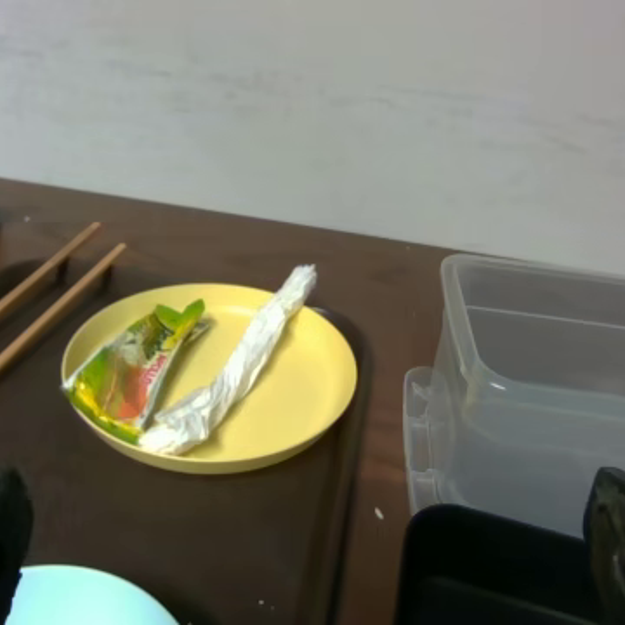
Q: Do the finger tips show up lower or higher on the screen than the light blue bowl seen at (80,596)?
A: higher
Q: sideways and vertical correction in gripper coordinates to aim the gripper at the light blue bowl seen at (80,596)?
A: 7.6 cm left; 9.9 cm down
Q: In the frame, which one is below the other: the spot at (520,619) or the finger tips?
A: the spot at (520,619)
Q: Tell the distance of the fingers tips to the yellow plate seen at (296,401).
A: 26.6 cm
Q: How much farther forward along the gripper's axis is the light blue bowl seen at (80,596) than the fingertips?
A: 6.3 cm
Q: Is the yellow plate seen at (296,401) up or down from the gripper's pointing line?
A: down
